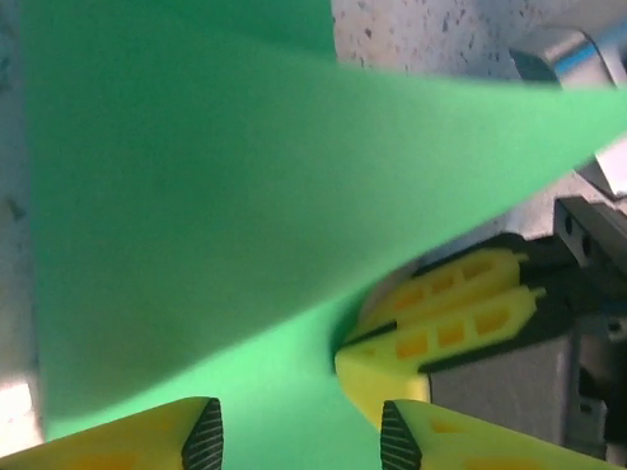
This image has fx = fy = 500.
From the viewpoint, pixel (x=529, y=287) is farther than pixel (x=143, y=431) by approximately 6.3 cm.
From the viewpoint, pixel (x=436, y=369) is farther than pixel (x=85, y=253) by approximately 2.8 cm.
The straight-line distance between pixel (x=85, y=253) and pixel (x=298, y=464) is 10.7 cm.
The z-distance from the camera to pixel (x=229, y=308) is 12.6 cm.
